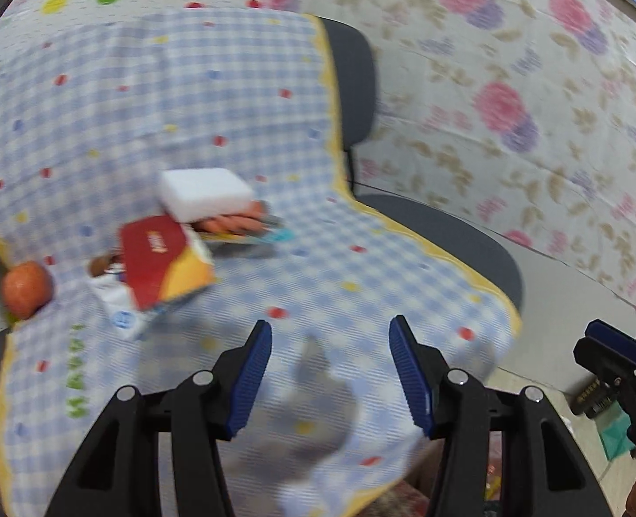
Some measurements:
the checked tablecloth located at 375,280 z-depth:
29.1 centimetres
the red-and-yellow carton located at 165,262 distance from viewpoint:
20.6 centimetres
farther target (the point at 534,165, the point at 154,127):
the point at 534,165
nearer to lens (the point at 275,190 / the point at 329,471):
the point at 329,471
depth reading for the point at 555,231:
44.4 centimetres
